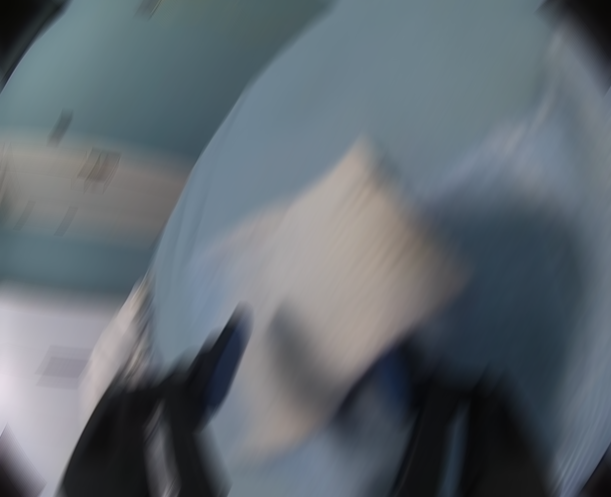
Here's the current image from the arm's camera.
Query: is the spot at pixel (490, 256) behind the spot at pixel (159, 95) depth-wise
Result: No
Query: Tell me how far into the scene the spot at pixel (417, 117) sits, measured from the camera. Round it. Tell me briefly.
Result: Around 0.11 m.
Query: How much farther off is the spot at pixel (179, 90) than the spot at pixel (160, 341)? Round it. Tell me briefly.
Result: 0.39 m farther.
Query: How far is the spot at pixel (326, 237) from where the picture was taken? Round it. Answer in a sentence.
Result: That's 0.14 m.
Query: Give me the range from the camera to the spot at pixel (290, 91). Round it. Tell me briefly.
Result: About 0.20 m.
